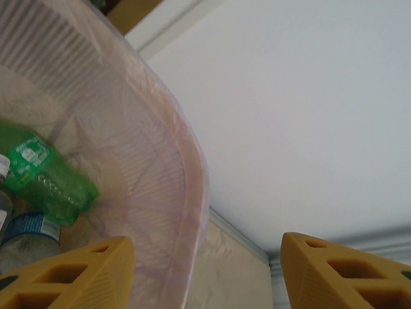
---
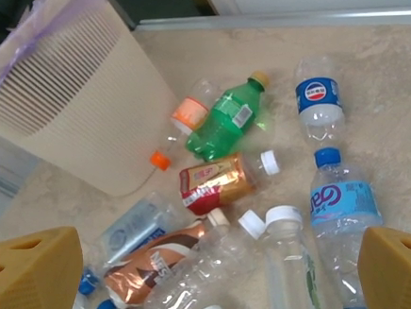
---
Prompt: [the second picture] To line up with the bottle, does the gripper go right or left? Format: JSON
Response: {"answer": "right"}

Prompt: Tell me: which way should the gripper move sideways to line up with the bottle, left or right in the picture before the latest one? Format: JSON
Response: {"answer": "left"}

